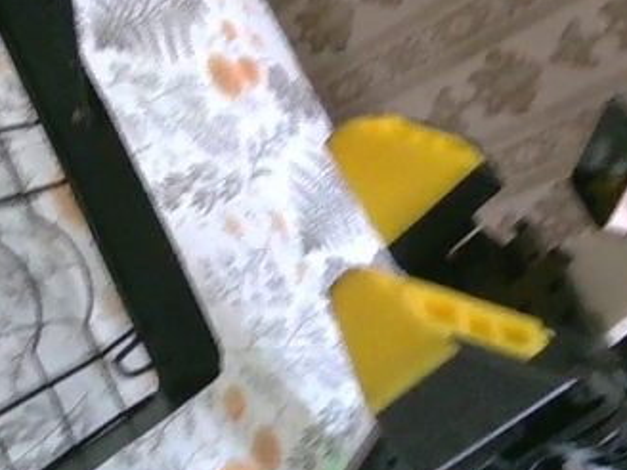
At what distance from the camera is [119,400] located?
410 millimetres

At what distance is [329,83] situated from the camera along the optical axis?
2.586ft

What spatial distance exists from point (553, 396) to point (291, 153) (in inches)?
18.12

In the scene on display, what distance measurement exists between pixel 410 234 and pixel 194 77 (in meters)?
0.311

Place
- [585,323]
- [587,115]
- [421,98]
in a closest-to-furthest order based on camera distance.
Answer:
[585,323]
[587,115]
[421,98]

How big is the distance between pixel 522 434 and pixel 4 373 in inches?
9.84

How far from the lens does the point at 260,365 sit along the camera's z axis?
518 millimetres

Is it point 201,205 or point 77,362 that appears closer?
point 77,362

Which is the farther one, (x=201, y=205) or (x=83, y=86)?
(x=201, y=205)

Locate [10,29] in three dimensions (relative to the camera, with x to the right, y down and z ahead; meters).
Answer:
(-0.168, -0.114, 0.401)

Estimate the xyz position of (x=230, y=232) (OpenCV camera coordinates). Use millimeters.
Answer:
(-61, -3, 545)

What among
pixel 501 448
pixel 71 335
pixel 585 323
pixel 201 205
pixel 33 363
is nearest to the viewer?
pixel 501 448

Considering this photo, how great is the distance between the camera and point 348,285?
221mm

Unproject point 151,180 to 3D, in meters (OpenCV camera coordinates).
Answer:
(-0.109, -0.037, 0.496)

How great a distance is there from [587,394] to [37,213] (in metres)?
0.305

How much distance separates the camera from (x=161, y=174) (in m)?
0.505

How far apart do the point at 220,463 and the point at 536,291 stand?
25.5cm

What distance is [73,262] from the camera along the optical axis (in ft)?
1.370

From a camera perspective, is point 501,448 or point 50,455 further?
point 50,455

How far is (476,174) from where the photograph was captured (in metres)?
0.313

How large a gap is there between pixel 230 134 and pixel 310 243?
0.373ft

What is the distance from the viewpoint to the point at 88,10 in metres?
0.506

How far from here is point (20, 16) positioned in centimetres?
39.3
